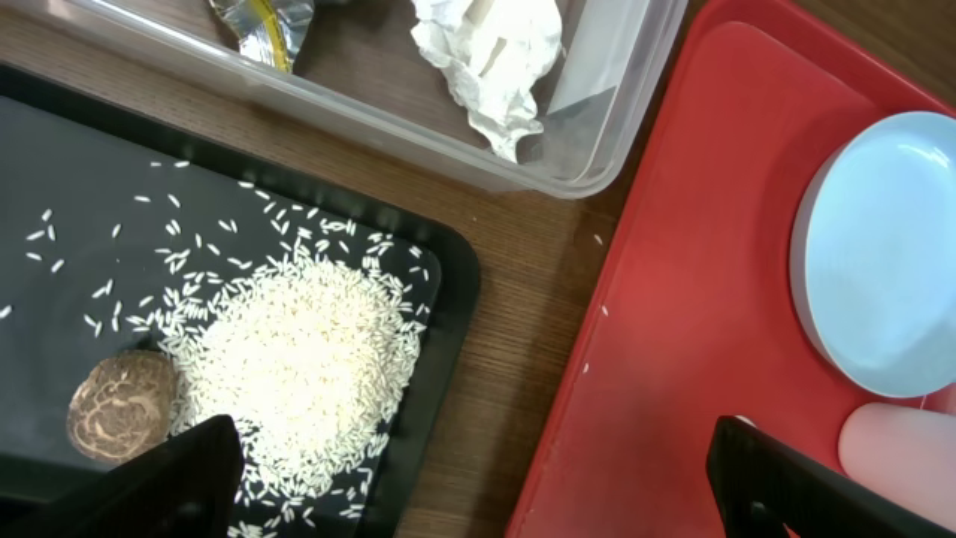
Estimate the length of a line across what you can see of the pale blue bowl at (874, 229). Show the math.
Actual size ≈ 17.3 cm
Opposite edges: (873, 126), (873, 392)
Apparent size = 392 - 126 = 266 px
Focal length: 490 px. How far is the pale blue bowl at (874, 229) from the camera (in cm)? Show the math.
Depth = focal length · actual size / apparent size = 490 · 17.3 / 266 = 31.9 cm
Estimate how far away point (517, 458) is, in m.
0.272
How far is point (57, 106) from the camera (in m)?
0.202
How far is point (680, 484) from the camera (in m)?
0.298
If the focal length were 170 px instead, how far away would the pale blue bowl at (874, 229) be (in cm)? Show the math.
Depth = focal length · actual size / apparent size = 170 · 17.3 / 266 = 11.1 cm
